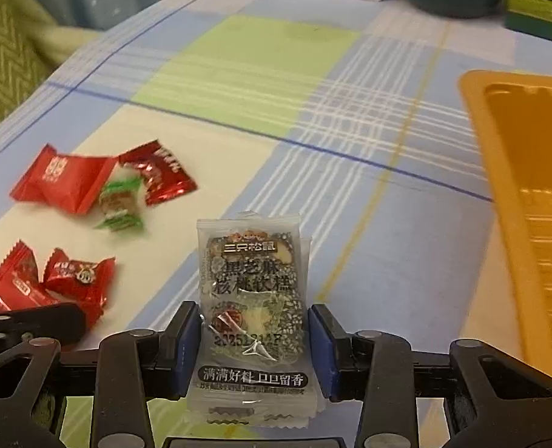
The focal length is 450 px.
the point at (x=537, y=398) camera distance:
2.6 in
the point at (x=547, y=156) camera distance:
9.1 in
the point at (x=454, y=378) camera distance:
3.3 in
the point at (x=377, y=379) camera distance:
3.1 in
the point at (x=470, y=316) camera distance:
8.1 in
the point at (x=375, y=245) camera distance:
9.5 in
